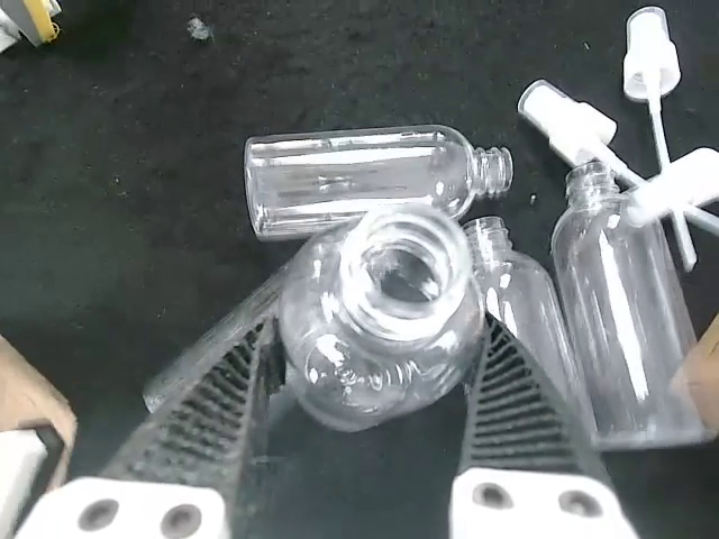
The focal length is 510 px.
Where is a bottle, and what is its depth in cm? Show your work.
Location: (310, 182)
Opposite edges: (247, 190), (511, 170)
Size in pixels = √((511 - 247)² + (190 - 170)²) = 265 px
Physical size ≈ 11.2 cm
Depth = focal length × physical size / size in pixels = 510 × 11.2 / 265 = 21.6 cm
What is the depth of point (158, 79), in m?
0.262
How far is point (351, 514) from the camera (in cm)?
20.1
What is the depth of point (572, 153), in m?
0.232
